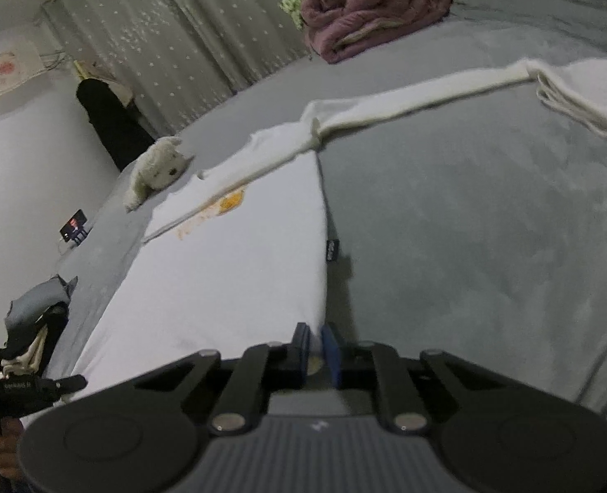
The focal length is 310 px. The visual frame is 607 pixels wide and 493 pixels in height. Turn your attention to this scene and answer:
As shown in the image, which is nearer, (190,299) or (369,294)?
(369,294)

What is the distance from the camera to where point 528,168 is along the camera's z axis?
0.642ft

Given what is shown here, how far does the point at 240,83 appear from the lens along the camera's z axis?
233.6cm

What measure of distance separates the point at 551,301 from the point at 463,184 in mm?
128

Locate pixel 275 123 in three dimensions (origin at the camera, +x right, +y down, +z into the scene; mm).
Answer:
(-65, -274, 641)

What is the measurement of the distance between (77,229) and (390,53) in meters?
1.448

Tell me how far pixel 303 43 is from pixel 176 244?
2469 mm

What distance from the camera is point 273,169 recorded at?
1.381 feet

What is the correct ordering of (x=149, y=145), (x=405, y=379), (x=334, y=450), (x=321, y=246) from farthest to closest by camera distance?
1. (x=149, y=145)
2. (x=321, y=246)
3. (x=405, y=379)
4. (x=334, y=450)

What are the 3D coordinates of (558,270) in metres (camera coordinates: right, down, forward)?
(0.151, 0.013, 0.134)

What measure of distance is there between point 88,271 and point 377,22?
1.136 m

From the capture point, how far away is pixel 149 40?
79.03 inches

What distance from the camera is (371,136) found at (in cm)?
36.3

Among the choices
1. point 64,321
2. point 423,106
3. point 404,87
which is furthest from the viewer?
point 64,321

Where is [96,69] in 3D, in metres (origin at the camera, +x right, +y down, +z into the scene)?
(-2.039, -1.740, 2.085)

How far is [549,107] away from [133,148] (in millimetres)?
3078

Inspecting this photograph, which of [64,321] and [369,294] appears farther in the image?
[64,321]

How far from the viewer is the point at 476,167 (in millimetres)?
230

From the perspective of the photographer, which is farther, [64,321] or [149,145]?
[149,145]

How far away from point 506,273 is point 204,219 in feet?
1.273

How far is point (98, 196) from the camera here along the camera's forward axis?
217.4cm

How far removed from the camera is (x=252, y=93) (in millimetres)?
1238

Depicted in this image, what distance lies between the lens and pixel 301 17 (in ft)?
2.818
